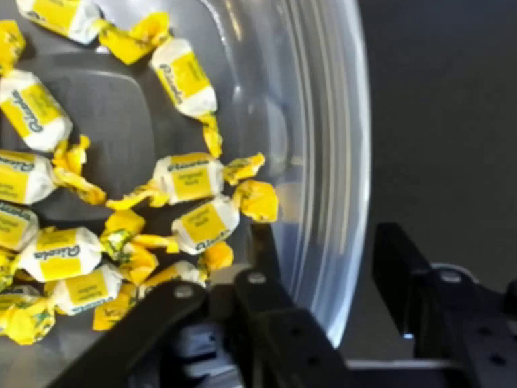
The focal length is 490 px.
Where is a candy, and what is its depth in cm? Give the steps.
Location: (62, 256)
Edges: (18, 260), (101, 247)
Size in the image = √((101 - 18)² + (260 - 247)²) = 84 px
Physical size ≈ 2.8 cm
Distance from the camera = focal length × physical size / size in the image = 490 × 2.8 / 84 = 16.3 cm
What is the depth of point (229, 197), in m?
0.18
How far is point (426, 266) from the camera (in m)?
0.14
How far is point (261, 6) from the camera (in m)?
0.17
